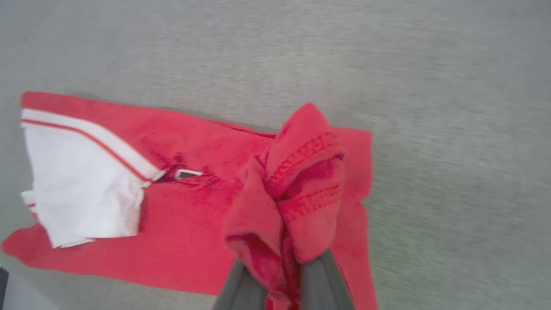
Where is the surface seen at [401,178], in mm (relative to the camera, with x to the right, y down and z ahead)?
(83, 15, 153)

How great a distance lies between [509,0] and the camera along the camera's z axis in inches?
6.11

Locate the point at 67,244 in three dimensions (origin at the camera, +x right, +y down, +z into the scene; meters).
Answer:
(-0.184, 0.079, 0.202)

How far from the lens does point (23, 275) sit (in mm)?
277

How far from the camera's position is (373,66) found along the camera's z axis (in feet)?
0.554

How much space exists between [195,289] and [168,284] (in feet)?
0.082

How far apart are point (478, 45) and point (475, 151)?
0.075 meters

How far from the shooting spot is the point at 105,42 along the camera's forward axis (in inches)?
9.88

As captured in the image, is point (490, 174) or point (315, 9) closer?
point (490, 174)

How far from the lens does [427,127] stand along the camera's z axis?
153mm

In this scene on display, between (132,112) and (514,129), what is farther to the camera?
(132,112)

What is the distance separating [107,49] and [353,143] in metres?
0.269

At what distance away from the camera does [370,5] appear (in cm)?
17.9

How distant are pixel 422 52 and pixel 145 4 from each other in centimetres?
27.1

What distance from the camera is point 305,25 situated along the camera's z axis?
0.189 m

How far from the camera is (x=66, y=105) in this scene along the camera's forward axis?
20.7 cm

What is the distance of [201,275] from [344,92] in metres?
0.171

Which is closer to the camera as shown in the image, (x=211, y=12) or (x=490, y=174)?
(x=490, y=174)

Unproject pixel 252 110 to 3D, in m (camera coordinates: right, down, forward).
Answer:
(-0.019, -0.035, 0.187)

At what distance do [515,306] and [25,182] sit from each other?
18.04 inches

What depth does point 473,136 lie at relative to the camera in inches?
5.75
